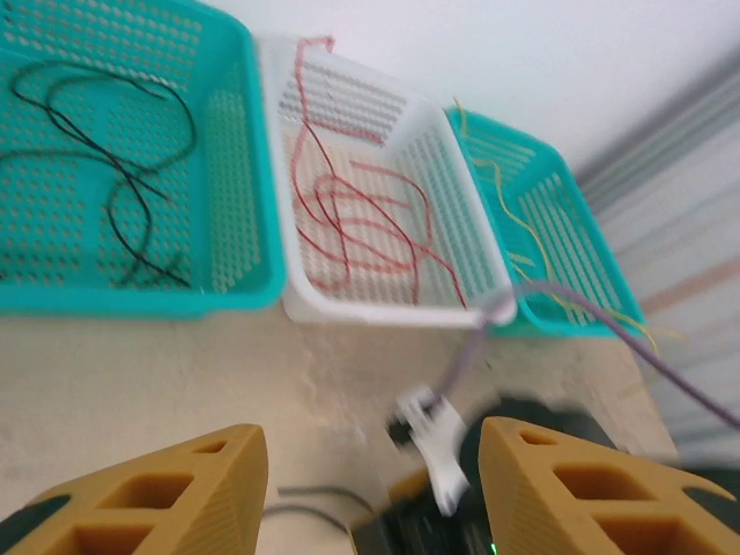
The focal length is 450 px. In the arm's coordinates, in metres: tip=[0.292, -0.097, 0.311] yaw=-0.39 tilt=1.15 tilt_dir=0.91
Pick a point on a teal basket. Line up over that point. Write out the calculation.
Teal basket: pixel (65, 263)
Where the gripper would land: (140, 541)
Gap right in the image ~ -0.112 m
Gap up in the image ~ 0.189 m
Image right, in the arm's axes = (cos(yaw), sin(yaw)) = (cos(-0.39), sin(-0.39)) = (0.925, -0.380)
Image up, in the arm's axes = (-sin(yaw), cos(yaw)) = (0.380, 0.925)
Move = gap right * image right + gap up * image up = -0.112 * (0.925, -0.380) + 0.189 * (0.380, 0.925) = (-0.032, 0.217) m
New position = tip + move = (0.292, -0.097) + (-0.032, 0.217) = (0.260, 0.120) m
Distance to move = sqrt((-0.032)**2 + 0.217**2) = 0.219 m
Already lined up (within 0.02 m)? 0.219 >= 0.02, so no
